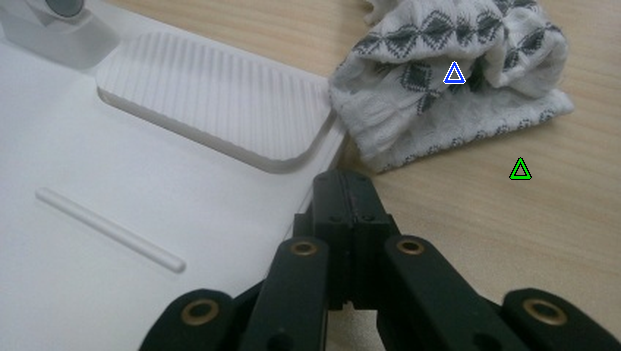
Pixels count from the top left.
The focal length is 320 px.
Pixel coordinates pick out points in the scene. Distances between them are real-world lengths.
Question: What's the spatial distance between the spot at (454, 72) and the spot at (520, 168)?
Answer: Around 5.0 centimetres, point to point.

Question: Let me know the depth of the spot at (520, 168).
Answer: 12.4 centimetres.

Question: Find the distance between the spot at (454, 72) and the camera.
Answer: Close to 10.6 centimetres.

